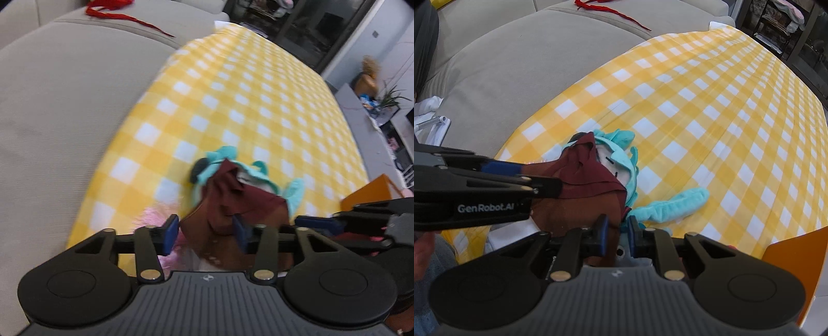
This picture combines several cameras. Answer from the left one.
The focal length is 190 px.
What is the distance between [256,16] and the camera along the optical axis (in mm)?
1871

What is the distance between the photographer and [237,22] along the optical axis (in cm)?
196.6

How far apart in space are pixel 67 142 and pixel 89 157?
4.3 centimetres

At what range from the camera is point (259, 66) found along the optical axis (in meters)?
0.52

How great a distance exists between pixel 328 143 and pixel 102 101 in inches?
19.76

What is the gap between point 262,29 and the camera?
2.02m

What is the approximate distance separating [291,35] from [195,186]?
2.94 m

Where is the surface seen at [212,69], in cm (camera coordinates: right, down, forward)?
(0.9, -23.4, 39.5)

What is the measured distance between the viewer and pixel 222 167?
0.19m

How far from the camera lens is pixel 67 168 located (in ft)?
0.61

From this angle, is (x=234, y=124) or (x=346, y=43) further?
(x=346, y=43)

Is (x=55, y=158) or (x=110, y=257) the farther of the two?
(x=55, y=158)

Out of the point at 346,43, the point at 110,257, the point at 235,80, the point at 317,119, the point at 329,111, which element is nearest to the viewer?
the point at 110,257

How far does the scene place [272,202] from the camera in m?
0.18

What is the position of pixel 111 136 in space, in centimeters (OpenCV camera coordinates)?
(-13.1, -4.9, 23.2)

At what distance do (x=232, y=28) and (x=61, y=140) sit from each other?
2.737 ft

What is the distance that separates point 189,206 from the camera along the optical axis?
0.21 meters

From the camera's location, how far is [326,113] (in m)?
0.53

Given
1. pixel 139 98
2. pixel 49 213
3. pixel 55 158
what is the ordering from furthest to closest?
pixel 139 98
pixel 55 158
pixel 49 213

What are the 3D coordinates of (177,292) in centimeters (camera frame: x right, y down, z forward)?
(-0.9, 3.6, 4.9)

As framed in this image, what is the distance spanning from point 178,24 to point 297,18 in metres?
2.38

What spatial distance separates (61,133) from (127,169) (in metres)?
0.12

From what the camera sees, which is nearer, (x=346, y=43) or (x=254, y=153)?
(x=254, y=153)
